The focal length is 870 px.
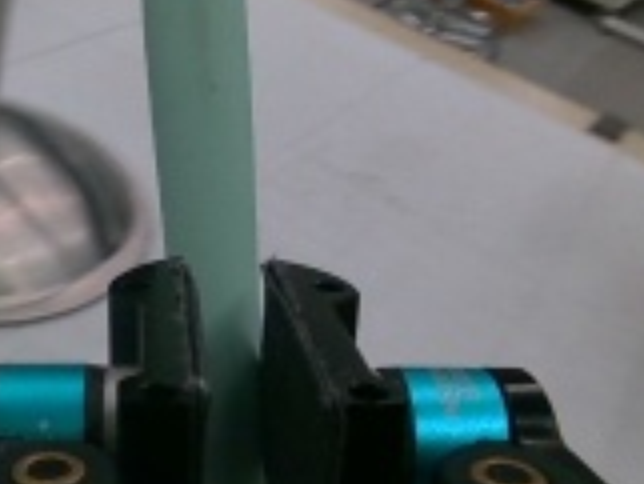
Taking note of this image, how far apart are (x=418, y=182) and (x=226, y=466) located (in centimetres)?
35.2

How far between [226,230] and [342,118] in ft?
1.246

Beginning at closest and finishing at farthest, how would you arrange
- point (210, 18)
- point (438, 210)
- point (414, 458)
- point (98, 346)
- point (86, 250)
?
point (414, 458)
point (210, 18)
point (98, 346)
point (86, 250)
point (438, 210)

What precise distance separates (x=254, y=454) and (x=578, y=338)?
0.297m

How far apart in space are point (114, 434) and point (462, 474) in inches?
1.22

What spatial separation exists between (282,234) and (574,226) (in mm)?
167

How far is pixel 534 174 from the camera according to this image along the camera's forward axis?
19.41 inches

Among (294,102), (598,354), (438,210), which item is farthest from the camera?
(294,102)

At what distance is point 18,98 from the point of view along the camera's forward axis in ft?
1.238

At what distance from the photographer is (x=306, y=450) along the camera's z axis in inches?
3.24

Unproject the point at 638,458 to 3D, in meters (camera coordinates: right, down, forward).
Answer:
(0.106, 0.075, 0.322)

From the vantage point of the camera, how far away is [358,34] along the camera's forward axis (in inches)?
23.06

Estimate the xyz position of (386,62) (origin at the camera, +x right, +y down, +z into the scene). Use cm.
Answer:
(3.6, -11.0, 56.1)

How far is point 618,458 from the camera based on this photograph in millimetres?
317

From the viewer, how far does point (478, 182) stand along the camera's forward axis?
1.515 feet

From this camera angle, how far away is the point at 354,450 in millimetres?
77

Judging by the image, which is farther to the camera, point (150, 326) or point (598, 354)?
point (598, 354)

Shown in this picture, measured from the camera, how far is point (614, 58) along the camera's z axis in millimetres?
3138

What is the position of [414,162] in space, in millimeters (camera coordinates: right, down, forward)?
(43, -39, 457)

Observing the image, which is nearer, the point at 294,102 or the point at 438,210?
the point at 438,210

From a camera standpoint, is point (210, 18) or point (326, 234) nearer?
point (210, 18)

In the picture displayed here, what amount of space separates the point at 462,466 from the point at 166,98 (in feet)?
0.191

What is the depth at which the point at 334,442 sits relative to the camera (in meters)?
0.077
